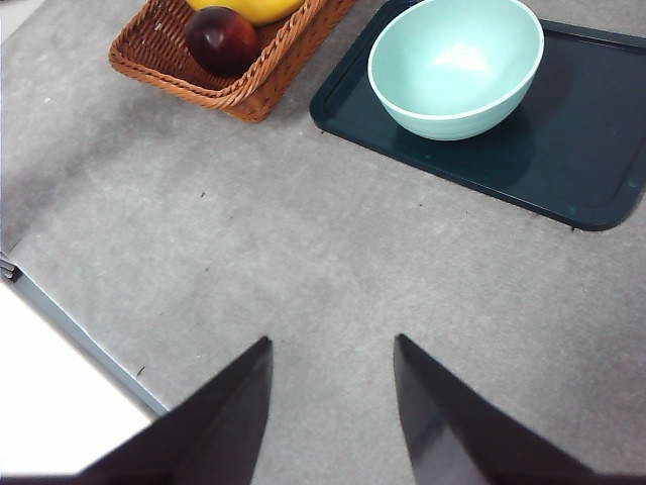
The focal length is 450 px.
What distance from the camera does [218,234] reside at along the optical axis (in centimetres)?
38.9

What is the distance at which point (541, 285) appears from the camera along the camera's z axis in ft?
0.965

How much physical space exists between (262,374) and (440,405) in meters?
0.043

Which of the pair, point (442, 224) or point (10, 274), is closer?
point (442, 224)

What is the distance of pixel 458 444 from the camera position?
2.96 inches

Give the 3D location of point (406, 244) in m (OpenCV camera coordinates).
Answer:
(0.055, 0.002, 0.334)

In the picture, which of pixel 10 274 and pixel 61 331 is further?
pixel 10 274

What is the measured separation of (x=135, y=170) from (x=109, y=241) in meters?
0.079

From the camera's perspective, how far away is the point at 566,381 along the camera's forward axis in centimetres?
26.7

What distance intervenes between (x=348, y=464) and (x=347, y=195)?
0.638 feet

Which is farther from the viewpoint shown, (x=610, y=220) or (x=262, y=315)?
(x=262, y=315)

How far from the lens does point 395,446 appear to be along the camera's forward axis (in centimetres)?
27.9

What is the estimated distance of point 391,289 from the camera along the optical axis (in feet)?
1.057

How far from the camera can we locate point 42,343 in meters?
0.395

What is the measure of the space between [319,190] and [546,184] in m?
0.171

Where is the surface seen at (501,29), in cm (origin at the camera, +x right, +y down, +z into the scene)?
(12.9, -16.0, 34.7)

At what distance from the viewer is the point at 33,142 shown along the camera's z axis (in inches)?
20.77

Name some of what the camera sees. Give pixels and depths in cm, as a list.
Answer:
- plum (222, 38): 41.1 cm
